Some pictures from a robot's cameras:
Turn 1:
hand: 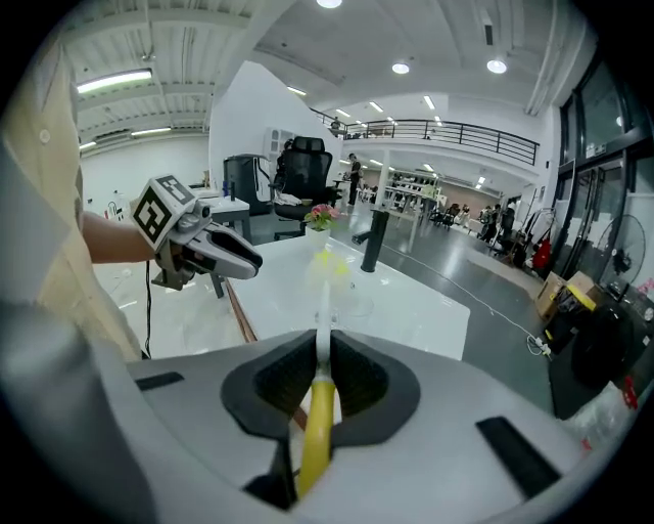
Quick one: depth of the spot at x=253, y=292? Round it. Looks like 0.3 meters.
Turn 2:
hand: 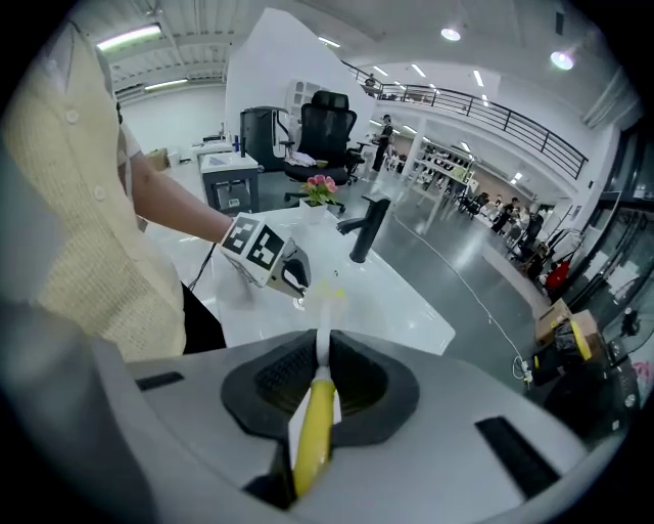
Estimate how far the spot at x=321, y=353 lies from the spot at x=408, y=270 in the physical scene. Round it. About 1.4 meters, straight-line.
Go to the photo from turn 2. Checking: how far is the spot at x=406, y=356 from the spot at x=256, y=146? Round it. Just about 3.0 meters.
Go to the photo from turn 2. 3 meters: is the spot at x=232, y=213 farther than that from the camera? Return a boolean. false
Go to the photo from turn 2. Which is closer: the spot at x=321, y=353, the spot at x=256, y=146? The spot at x=321, y=353, it seems.
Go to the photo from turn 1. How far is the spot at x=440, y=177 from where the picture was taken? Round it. The depth is 4.3 meters.
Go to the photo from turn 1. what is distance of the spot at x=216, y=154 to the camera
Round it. Its depth is about 2.2 meters.
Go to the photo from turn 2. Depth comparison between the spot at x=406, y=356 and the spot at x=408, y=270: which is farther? The spot at x=408, y=270, it's more distant.
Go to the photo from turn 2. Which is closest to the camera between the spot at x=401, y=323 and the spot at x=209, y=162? The spot at x=401, y=323 is nearer.
